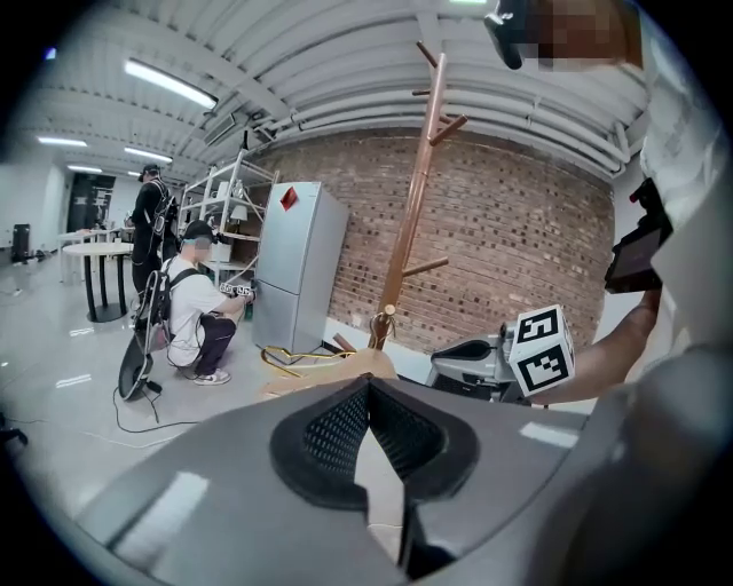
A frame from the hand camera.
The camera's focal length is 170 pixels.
Q: Which is nearer to the camera, would you say: the grey cabinet seen at (291, 282) or the stand seen at (414, 193)?
A: The stand.
Q: What's the camera-distance offset of point (354, 180) beyond point (471, 306)? Give it in feet.
A: About 1.0 ft.
Q: distance camera point (373, 139)
Give it in feet.
A: About 4.9 ft.
Q: I'm trying to figure out if point (231, 206) or point (490, 153) is closer to the camera. Which?
A: Point (490, 153).
Q: Please tell me the depth of point (294, 337) as seen from the camera. Give it in feet.
A: About 4.5 ft.
Q: Tell me the distance between the grey cabinet seen at (291, 282) and the stand seen at (414, 193). Give it in feet.
A: About 3.8 ft.
